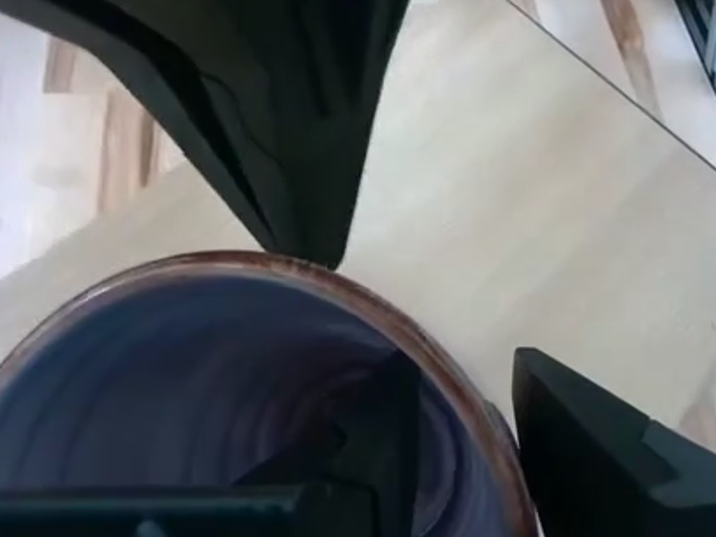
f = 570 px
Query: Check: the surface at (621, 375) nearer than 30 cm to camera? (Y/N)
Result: Y
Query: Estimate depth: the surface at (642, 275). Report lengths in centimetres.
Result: 21.4 cm
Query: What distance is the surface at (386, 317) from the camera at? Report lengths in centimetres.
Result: 7.6 cm
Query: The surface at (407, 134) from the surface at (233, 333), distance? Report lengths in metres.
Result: 0.149 m
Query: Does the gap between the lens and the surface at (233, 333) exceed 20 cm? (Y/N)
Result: N
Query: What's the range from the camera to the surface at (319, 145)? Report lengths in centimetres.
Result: 10.6 cm
